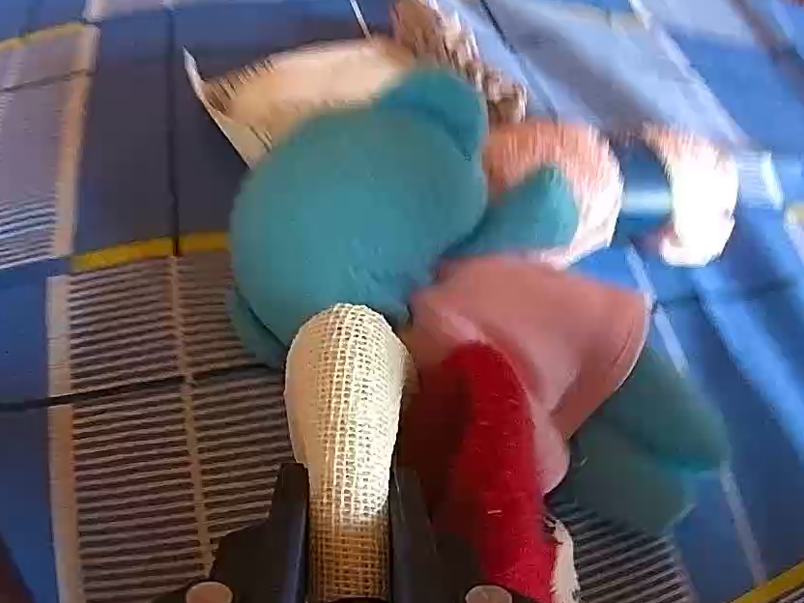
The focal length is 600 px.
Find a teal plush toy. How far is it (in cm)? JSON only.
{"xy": [373, 193], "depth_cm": 13.2}
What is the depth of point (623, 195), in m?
0.171
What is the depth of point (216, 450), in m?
0.156
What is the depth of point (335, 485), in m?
0.108
